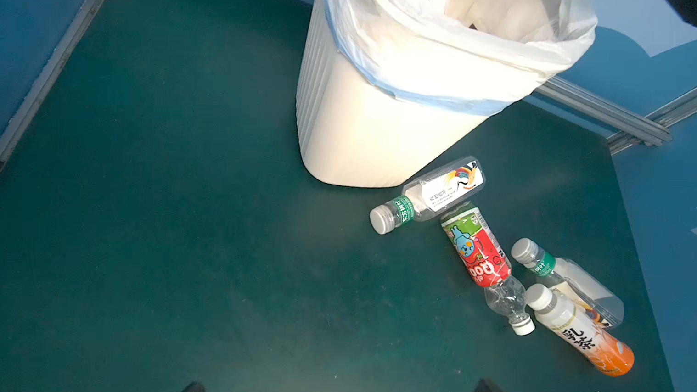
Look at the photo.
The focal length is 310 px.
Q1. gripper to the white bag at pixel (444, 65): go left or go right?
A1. Right, that's it.

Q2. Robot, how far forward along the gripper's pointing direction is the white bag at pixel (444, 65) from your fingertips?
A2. Estimated 9.1in.

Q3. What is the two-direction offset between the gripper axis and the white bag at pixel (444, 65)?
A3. You'd move 3.6in to the right and 2.6in up.

